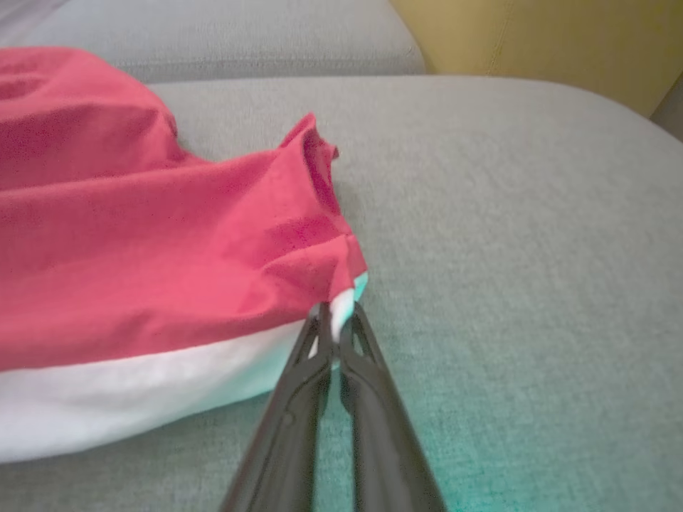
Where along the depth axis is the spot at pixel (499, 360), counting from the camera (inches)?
Roughly 4.9 in from the viewpoint.

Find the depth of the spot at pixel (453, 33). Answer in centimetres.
Looks like 49.2 cm.

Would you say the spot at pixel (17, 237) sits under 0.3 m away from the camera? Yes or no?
yes

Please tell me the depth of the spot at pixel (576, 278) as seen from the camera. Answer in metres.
I'd estimate 0.152 m.

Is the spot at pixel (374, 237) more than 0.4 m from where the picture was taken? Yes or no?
no

